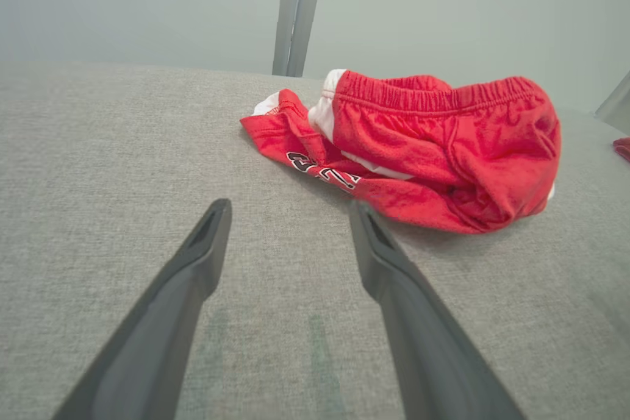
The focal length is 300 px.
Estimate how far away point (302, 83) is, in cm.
36.7
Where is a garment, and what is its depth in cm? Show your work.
Location: (427, 147)
Edge pixels: (255, 145), (559, 158)
Apparent size = √((559 - 255)² + (158 - 145)²) = 304 px
Real size ≈ 19.2 cm
Distance from the camera = focal length · real size / apparent size = 300 · 19.2 / 304 = 18.9 cm
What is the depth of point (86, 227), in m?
0.162
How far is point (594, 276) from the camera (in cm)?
19.4
